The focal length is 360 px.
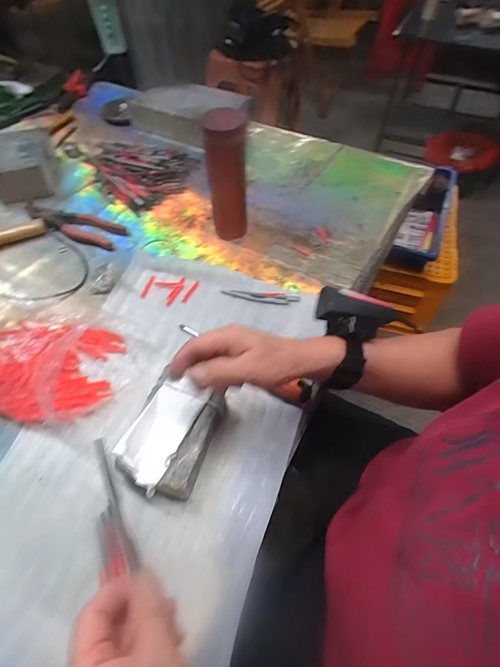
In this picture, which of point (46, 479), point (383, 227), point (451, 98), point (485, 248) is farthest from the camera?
point (451, 98)

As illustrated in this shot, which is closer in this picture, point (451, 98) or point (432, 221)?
point (432, 221)

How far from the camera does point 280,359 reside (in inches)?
12.01

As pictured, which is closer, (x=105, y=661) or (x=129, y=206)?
(x=105, y=661)

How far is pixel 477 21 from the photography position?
1.451m

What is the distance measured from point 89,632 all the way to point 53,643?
0.170 metres

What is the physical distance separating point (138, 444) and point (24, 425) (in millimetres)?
164

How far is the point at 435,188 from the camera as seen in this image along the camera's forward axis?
1.049 meters

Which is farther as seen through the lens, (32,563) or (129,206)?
(129,206)

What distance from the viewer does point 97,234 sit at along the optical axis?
2.005 feet

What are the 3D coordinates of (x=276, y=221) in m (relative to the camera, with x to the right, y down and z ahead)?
(0.049, -0.202, 0.644)

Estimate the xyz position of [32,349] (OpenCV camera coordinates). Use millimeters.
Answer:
(-260, 19, 427)

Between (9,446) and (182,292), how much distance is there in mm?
289

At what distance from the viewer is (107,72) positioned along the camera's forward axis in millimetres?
1303

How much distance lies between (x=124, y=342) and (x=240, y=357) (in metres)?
0.250

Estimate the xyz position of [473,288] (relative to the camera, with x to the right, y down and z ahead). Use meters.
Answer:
(0.931, -0.186, 1.484)

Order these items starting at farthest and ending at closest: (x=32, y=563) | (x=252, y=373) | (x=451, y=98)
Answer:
(x=451, y=98), (x=32, y=563), (x=252, y=373)

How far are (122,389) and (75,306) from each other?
0.584ft

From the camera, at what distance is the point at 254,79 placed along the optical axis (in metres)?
1.300

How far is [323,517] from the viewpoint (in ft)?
1.441

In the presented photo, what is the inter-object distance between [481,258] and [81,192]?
1.428 meters

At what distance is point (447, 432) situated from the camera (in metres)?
0.267

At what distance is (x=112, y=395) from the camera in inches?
17.50
